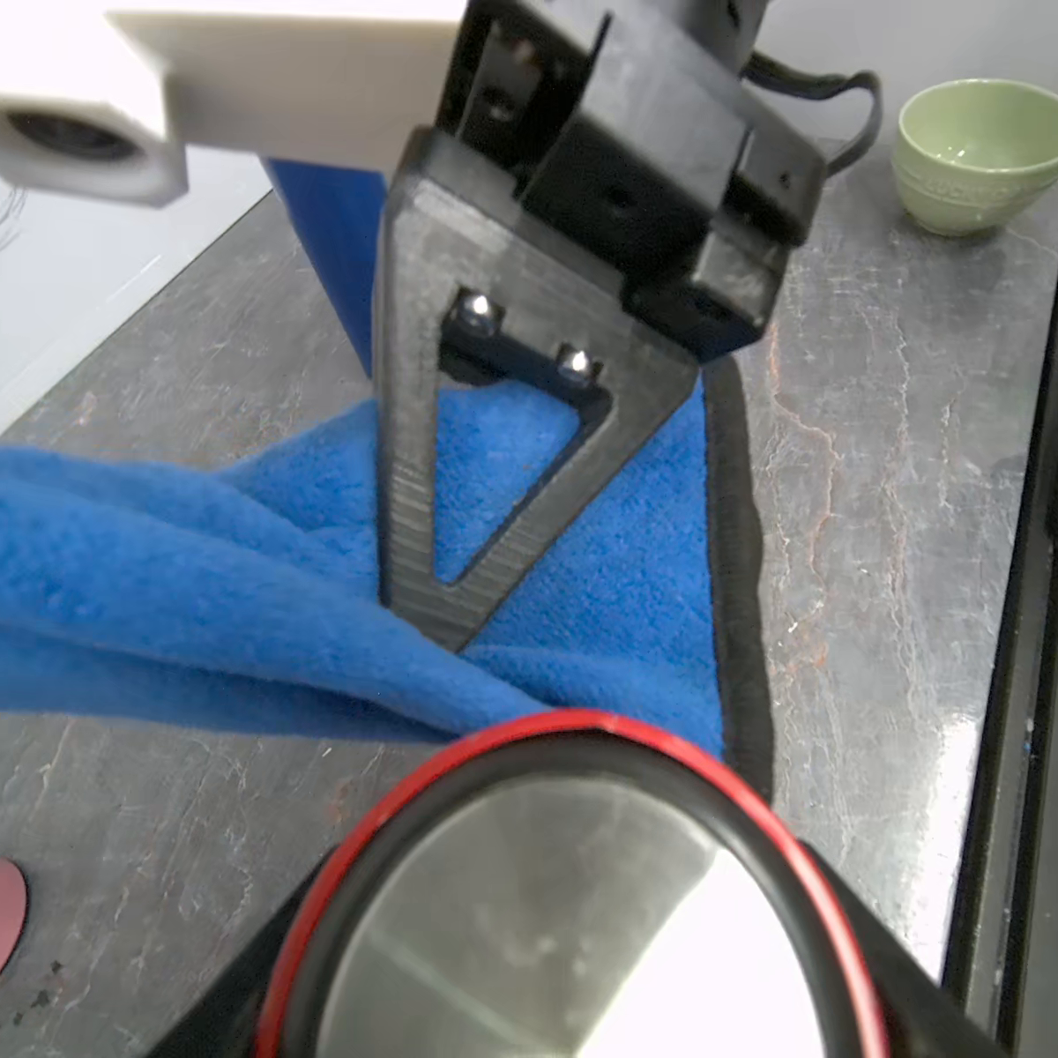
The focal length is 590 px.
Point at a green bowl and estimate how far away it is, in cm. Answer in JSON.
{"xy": [985, 150], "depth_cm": 45.2}
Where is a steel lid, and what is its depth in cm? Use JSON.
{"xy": [550, 916], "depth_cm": 6.2}
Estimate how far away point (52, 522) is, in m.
0.07
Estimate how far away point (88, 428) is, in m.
0.47
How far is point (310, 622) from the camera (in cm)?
8.5
